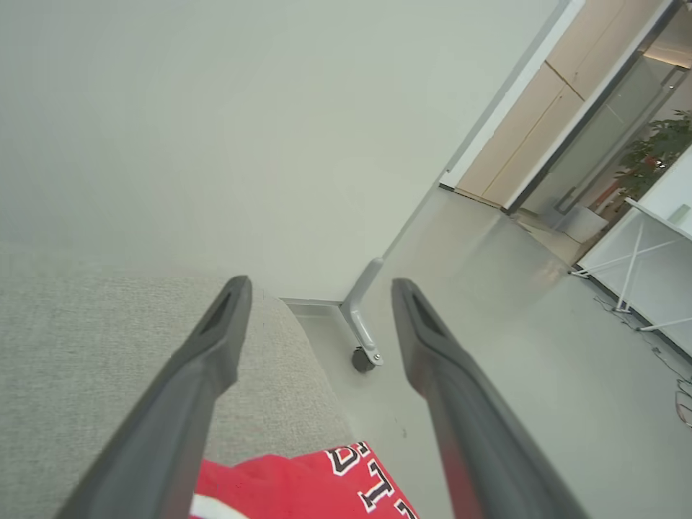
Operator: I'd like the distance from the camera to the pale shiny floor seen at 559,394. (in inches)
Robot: 62.5 in
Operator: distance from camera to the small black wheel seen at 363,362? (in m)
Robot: 0.948 m
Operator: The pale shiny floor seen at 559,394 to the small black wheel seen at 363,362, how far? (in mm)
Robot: 1110 mm
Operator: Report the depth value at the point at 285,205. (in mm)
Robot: 694 mm
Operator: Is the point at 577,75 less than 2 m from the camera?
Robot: no
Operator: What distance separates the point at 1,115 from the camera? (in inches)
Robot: 15.5 in
